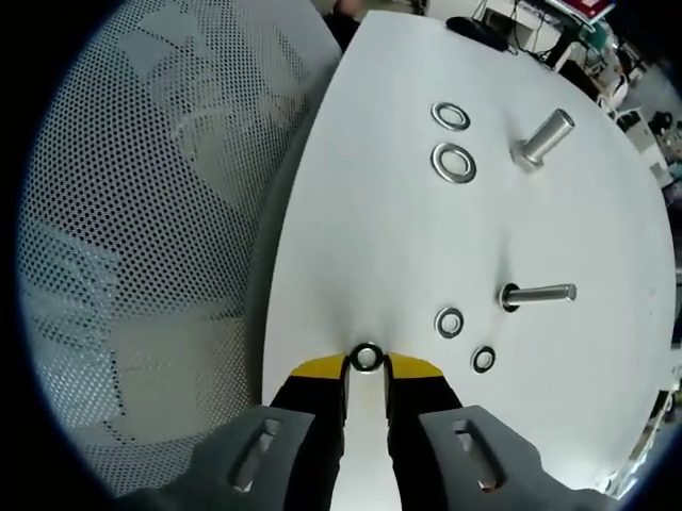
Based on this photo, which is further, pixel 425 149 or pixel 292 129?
pixel 292 129

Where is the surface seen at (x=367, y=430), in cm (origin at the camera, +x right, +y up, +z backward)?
(0.7, -11.6, -11.7)

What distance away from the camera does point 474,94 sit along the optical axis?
6.60 inches

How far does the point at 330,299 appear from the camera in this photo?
0.133 meters

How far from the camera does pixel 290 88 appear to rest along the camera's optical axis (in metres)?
0.160

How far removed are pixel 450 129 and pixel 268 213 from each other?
0.168 metres

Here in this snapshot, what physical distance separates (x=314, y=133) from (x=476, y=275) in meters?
0.158

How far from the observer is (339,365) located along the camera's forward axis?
0.091 m

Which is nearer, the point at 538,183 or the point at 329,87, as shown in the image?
the point at 538,183

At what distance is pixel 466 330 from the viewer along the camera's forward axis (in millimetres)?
128

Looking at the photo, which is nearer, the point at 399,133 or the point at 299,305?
the point at 299,305

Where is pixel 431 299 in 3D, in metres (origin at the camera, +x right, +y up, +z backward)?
(0.046, -0.027, -0.132)

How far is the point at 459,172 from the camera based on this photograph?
0.148 metres

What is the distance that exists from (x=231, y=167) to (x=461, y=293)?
180mm

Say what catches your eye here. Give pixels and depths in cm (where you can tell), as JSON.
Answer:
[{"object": "thick stud", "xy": [541, 138]}, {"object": "slimmer threaded stud", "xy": [538, 294], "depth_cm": 9.3}]

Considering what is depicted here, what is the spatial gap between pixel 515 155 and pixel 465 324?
0.494 ft

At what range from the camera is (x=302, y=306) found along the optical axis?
0.133 m

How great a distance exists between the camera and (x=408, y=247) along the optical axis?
0.138 meters
